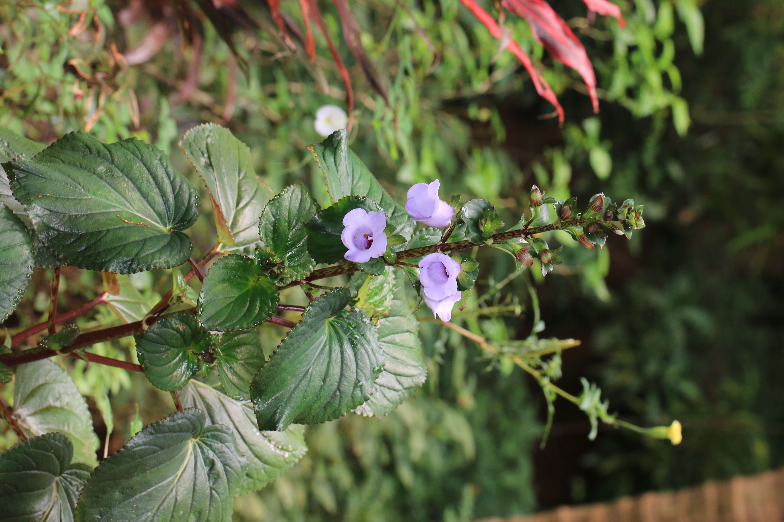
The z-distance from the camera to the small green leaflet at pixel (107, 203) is 13.5 inches.
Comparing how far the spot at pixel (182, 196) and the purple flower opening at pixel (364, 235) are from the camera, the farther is the spot at pixel (182, 196).
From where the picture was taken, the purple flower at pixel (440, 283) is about 12.0 inches away.
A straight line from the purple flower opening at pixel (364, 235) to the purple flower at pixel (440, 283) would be 1.7 inches long.
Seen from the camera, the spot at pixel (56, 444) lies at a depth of 14.5 inches.
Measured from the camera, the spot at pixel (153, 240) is 13.5 inches away.
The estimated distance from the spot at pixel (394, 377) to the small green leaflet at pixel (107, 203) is 7.3 inches.
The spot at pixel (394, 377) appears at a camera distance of 15.2 inches.
